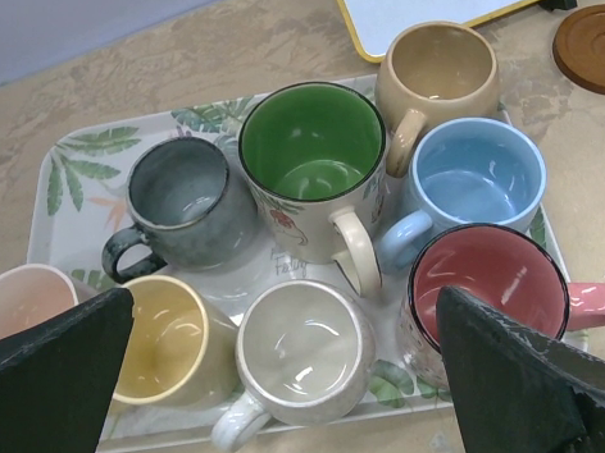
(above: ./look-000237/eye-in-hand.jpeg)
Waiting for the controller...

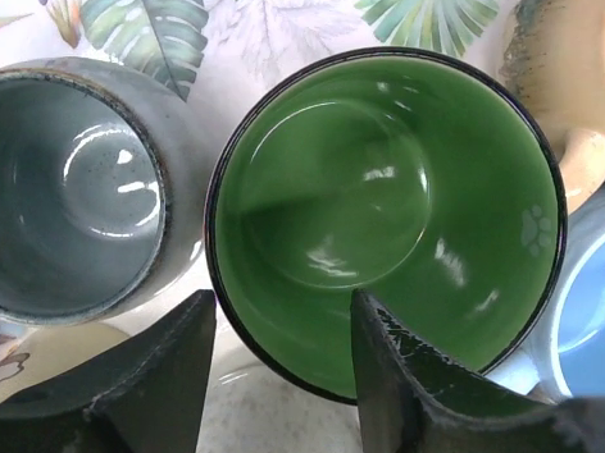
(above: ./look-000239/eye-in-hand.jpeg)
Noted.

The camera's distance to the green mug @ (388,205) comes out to 235 mm.
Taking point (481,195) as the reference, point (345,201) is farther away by 64 mm.
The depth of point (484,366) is 146 mm.
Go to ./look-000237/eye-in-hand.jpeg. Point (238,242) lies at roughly 399 mm from the camera.
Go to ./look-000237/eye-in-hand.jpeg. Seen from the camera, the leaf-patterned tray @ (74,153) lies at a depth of 508 mm.
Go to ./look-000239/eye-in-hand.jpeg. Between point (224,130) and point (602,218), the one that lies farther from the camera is point (224,130).
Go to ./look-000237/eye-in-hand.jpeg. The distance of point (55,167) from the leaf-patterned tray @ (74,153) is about 23 mm.
